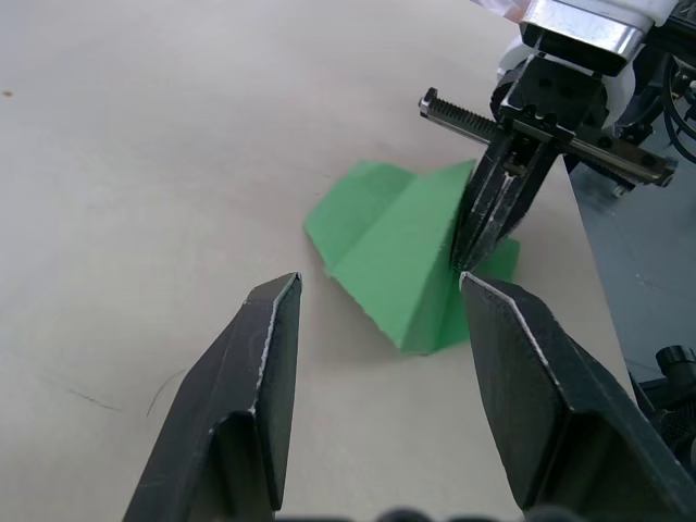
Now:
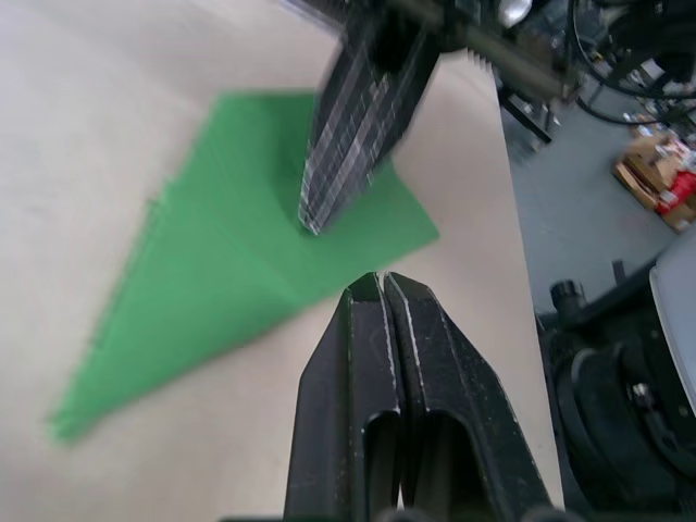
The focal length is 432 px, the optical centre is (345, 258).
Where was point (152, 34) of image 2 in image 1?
[291, 206]
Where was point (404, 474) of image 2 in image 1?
on the gripper
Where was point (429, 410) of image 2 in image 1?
on the gripper
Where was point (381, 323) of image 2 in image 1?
on the gripper
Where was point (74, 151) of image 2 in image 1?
hidden
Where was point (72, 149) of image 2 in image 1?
hidden
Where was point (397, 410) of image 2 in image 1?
on the gripper
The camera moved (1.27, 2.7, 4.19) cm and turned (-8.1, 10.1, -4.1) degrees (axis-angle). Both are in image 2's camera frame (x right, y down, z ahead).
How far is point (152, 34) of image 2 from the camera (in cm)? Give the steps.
Same point in image 1: (291, 206)
Lens distortion: small
Without the rotation = (291, 206) rotated by (8.1, -10.1, 4.1) degrees = (215, 132)
Disparity in y = 132 - 34 = 98 px
Pixels from centre = 132 - 258 = -126 px
Depth = (focal length * move down - pixels from centre * move ahead) / disparity = (432 * 2.7 - (-126) * 4.19) / 98 = (1166.4 - (-527.94)) / 98 = 1694.34 / 98 = 17.3 cm
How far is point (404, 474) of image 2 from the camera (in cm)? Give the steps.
Same point in image 1: it moves with the camera, so can't triangulate
Depth by eye ~ 6.4 cm
